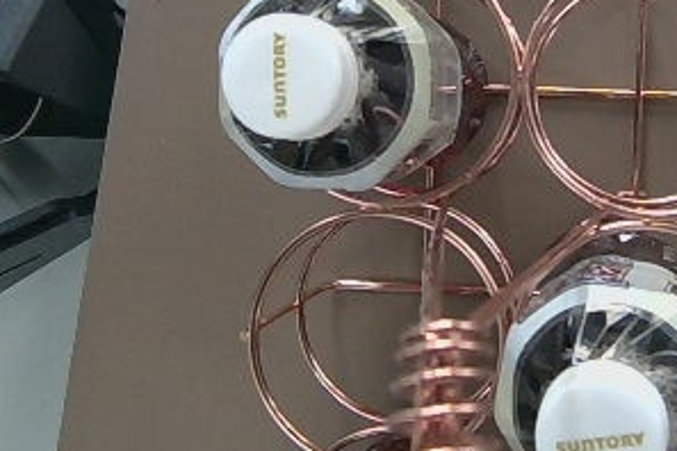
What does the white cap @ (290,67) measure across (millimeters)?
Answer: Maybe 33 mm.
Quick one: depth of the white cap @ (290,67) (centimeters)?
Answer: Its depth is about 26 cm.
